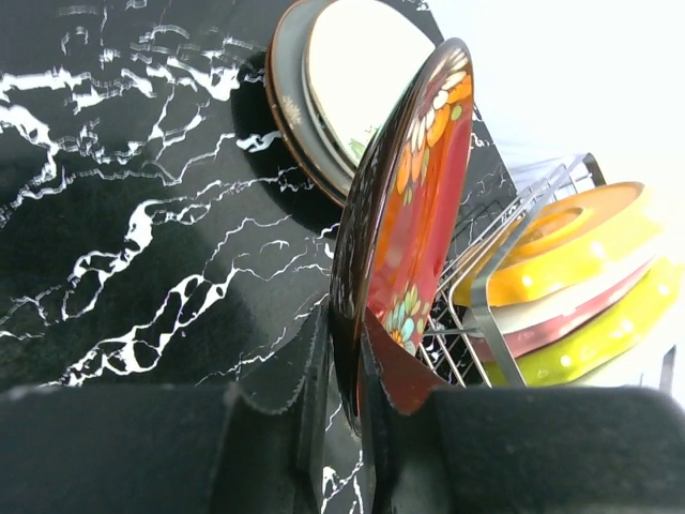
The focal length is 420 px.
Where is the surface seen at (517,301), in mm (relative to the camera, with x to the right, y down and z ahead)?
(127, 30, 312)

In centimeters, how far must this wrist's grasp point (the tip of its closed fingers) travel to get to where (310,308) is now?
18.5

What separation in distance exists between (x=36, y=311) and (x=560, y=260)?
0.32m

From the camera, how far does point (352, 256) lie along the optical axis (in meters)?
0.12

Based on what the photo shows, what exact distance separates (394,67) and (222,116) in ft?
0.59

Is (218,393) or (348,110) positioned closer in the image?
(218,393)

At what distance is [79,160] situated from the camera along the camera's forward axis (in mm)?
247

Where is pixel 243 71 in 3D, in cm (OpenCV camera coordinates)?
(-8.6, -15.8, 34.6)

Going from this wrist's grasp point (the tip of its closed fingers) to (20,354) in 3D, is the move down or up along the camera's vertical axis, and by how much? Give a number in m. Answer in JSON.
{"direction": "down", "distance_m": 0.027}

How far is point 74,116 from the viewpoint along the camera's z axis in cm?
25.1

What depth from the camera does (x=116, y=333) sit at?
0.24 m

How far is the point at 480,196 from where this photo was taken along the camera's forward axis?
0.56 meters

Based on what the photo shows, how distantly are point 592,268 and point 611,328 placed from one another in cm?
5.3

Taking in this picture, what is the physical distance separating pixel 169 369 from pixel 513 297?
0.797 ft

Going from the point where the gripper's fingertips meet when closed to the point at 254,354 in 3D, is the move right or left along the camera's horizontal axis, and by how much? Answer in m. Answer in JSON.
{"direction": "left", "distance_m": 0.062}

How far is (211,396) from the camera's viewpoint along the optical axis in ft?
0.12

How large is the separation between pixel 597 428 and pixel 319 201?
13.49 inches

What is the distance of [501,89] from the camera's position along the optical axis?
591 millimetres

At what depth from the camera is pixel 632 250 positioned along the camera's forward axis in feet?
0.94

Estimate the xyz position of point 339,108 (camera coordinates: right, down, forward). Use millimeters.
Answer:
(-6, -127, 348)

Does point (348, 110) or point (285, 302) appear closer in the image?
point (285, 302)

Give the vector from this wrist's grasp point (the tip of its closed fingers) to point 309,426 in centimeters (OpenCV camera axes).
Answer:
(-0.5, 1.3, -6.8)

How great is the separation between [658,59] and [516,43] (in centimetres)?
16.4

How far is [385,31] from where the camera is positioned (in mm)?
392

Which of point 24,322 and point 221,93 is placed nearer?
point 24,322

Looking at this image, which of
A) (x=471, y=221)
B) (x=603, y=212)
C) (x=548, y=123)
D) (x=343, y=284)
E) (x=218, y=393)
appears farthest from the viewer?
(x=548, y=123)

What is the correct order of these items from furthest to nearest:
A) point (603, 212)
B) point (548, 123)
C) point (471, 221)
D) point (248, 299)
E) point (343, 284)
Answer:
point (548, 123) > point (471, 221) > point (603, 212) > point (248, 299) > point (343, 284)
